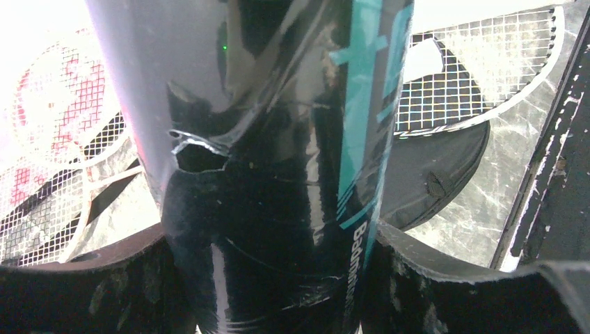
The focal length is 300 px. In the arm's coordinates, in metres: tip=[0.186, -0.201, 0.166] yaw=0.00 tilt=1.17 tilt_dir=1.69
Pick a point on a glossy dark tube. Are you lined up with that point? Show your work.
Glossy dark tube: pixel (257, 80)
Where the gripper would land, going straight down: (281, 204)
Offset right in the image ≈ 0.030 m (as if seen from straight overhead; perspective puts the point's pixel left of the landing spot)
Offset up in the image ≈ 0.005 m
Image right, in the arm's axes = (cos(yaw), sin(yaw)) = (cos(0.00), sin(0.00)) = (1.000, 0.000)
Image up, in the arm's axes = (-sin(yaw), cos(yaw)) = (0.000, 1.000)
Move = offset right × image right + offset up × image up = 0.030 × (1.000, 0.000) + 0.005 × (0.000, 1.000) = (0.030, 0.005) m
Target = tip + move = (0.186, -0.201) + (0.030, 0.005) = (0.216, -0.196) m
Length of the move = √(0.030² + 0.005²) = 0.030 m
Lined up (within 0.02 m)? 0.030 ≥ 0.02, so no
